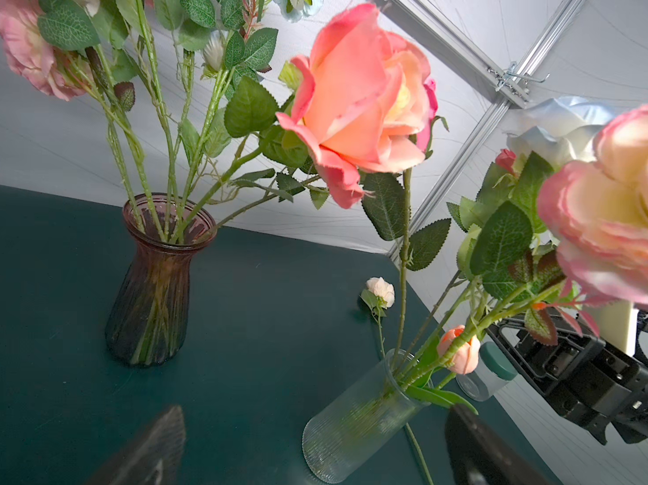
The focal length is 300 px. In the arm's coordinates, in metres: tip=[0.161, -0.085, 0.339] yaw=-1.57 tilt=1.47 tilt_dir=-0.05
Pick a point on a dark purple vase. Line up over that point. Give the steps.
Dark purple vase: at (157, 285)
Where the gripper would land: below the image
Error right in the image ≈ -0.114 m
Error up in the image ≈ 0.233 m
Image right, in the arm's axes = (cos(yaw), sin(yaw)) = (cos(-1.57), sin(-1.57)) = (0.001, -1.000)
Image up, in the arm's axes = (-sin(yaw), cos(yaw)) = (1.000, 0.001)
Move = error right × image right + error up × image up = -0.114 × (0.001, -1.000) + 0.233 × (1.000, 0.001) = (0.233, 0.114) m
Goal = tip + move = (0.161, -0.085) + (0.233, 0.114) = (0.394, 0.029) m
Distance to move = √(0.233² + 0.114²) = 0.259 m
Lined up before the move (within 0.02 m)? 0.259 ≥ 0.02, so no
